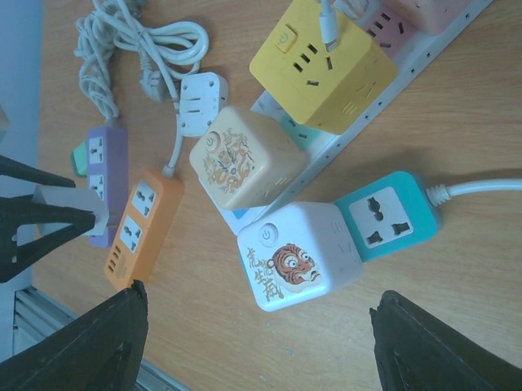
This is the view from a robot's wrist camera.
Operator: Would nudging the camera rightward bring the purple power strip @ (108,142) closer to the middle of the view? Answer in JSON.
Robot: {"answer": "no"}
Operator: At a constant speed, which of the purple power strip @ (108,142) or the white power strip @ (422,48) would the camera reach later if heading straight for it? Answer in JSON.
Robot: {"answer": "the purple power strip"}
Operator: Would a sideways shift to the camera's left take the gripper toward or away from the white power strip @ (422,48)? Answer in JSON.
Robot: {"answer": "away from"}
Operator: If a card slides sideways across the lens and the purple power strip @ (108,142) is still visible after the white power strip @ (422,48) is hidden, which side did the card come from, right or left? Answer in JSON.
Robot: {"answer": "right"}
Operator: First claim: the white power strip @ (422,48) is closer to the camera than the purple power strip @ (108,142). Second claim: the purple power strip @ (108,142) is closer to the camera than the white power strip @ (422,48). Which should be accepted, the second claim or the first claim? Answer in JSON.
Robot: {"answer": "the first claim"}
